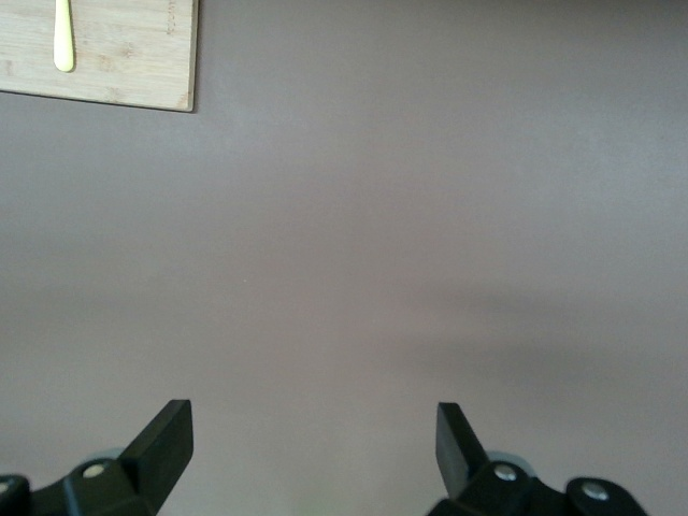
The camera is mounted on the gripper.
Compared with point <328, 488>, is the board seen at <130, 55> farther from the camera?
No
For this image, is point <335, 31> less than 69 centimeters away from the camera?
Yes
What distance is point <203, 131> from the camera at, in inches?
The depth is 21.7 inches.
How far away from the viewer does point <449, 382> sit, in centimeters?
About 60.2 centimeters from the camera.
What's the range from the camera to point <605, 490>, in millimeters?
95 millimeters from the camera.
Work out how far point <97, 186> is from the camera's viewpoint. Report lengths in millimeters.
570 millimeters from the camera.
